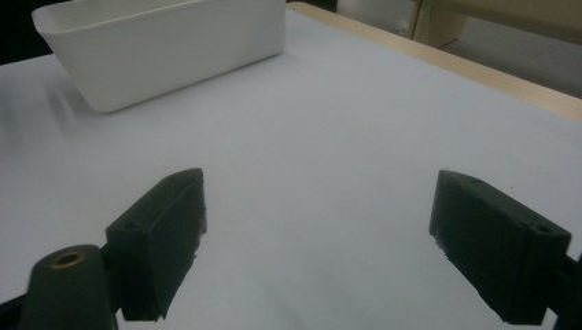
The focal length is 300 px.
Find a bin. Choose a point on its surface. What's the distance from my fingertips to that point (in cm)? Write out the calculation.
Where the fingertips would meet: at (314, 182), depth ≈ 11.2 cm
Bin: at (165, 47), depth ≈ 32.8 cm
Ahead = object depth - fingertip depth = 32.8 - 11.2 = 21.6 cm
Right of the fingertips ≈ -14.7 cm
Down from the fingertips ≈ -13.6 cm
Straight-line distance = √(ahead² + right² + down²) = √(21.6² + (-14.7)² + (-13.6)²) = 29.5 cm
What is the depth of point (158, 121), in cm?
32.5
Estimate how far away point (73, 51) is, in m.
0.285
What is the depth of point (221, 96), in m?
0.358
